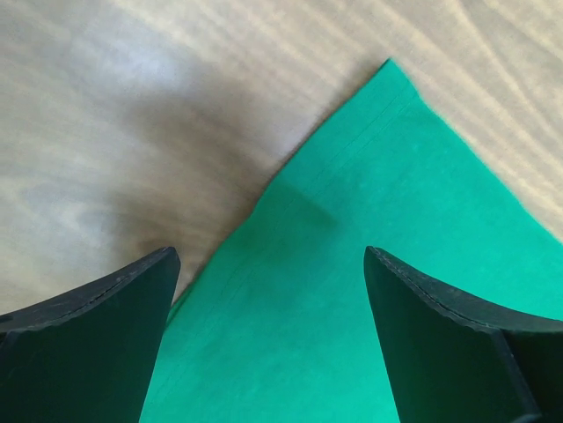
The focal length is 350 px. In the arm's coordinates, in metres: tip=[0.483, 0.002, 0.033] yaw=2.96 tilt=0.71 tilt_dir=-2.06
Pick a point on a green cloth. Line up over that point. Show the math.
Green cloth: at (270, 339)
Where the gripper would land: (264, 245)
Offset right in the image ≈ 0.003 m
Offset up in the image ≈ -0.051 m
Image right, in the arm's axes = (cos(yaw), sin(yaw)) = (cos(2.96), sin(2.96)) = (-0.984, 0.181)
Image up, in the arm's axes = (-sin(yaw), cos(yaw)) = (-0.181, -0.984)
Move = offset right × image right + offset up × image up = 0.003 × (-0.984, 0.181) + (-0.051) × (-0.181, -0.984) = (0.006, 0.051) m
Goal = tip + move = (0.483, 0.002) + (0.006, 0.051) = (0.489, 0.053) m
Distance to move = √(0.006² + 0.051²) = 0.051 m
Lined up already (within 0.02 m)? 0.051 ≥ 0.02, so no
